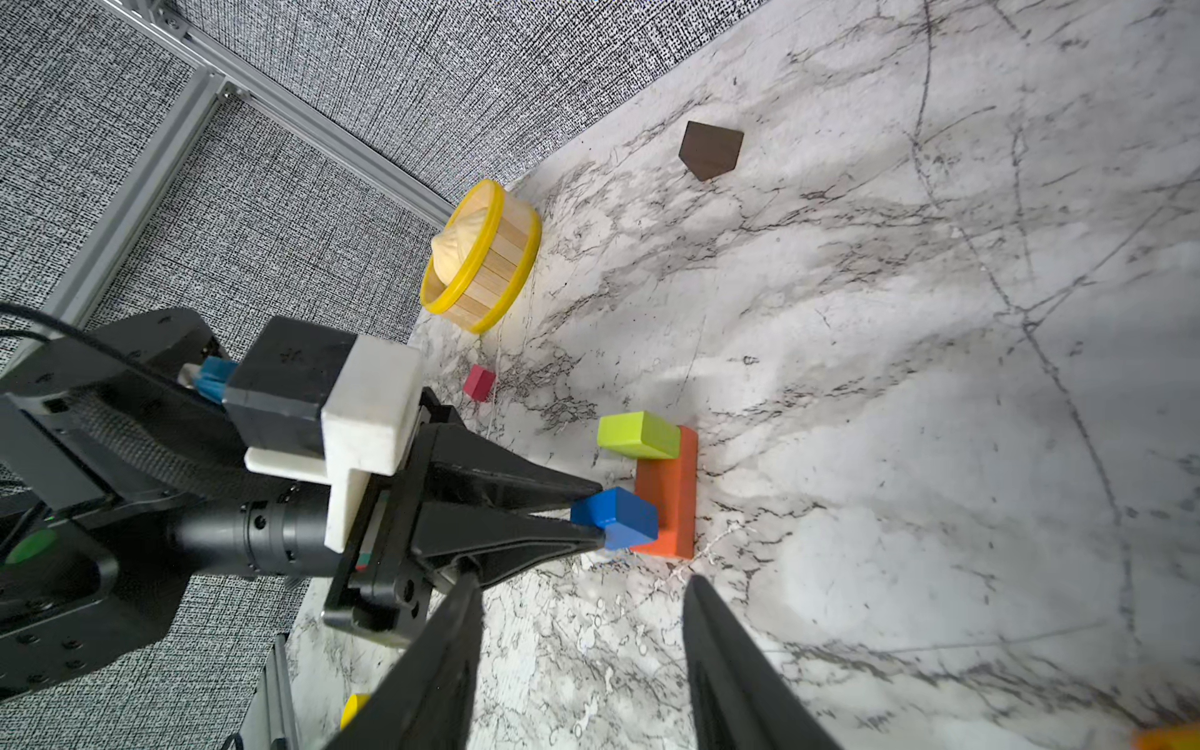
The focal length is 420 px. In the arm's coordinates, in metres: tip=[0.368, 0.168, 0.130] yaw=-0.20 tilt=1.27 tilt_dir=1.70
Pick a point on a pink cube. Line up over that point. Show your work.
Pink cube: at (479, 382)
Spot straight below the gripper: (798, 640)
Error right in the image ≈ -0.242 m
Error up in the image ≈ 0.227 m
Image right, in the arm's axes = (cos(yaw), sin(yaw)) = (cos(-0.20), sin(-0.20)) = (0.980, -0.199)
Image up, in the arm's axes = (-sin(yaw), cos(yaw)) = (0.199, 0.980)
Move = error right * image right + error up * image up = -0.242 * (0.980, -0.199) + 0.227 * (0.199, 0.980) = (-0.192, 0.271) m
Goal = tip + move = (0.368, 0.168) + (-0.192, 0.271) = (0.176, 0.439) m
Length of the move = sqrt((-0.192)^2 + 0.271^2) = 0.332 m
Lined up before the move (within 0.02 m)? 0.332 >= 0.02, so no
